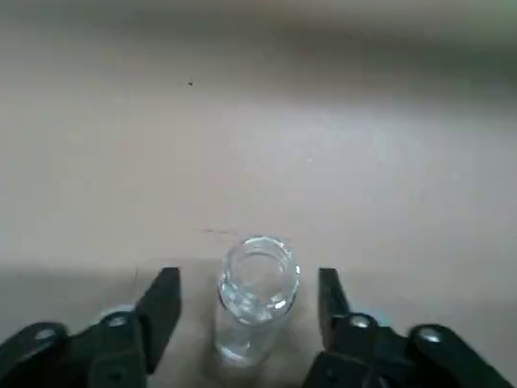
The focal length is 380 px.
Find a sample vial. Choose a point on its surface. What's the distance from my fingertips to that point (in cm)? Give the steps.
Where the fingertips would meet: at (250, 283), depth ≈ 15.6 cm
Sample vial: at (259, 277), depth ≈ 14.9 cm
Ahead = object depth − fingertip depth = 14.9 − 15.6 = -0.7 cm
Right of the fingertips ≈ 0.4 cm
Down from the fingertips ≈ -0.5 cm
Straight-line distance = √(ahead² + right² + down²) = √((-0.7)² + 0.4² + (-0.5)²) = 0.9 cm
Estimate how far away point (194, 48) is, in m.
0.290
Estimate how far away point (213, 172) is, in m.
0.221
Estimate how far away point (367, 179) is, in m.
0.232
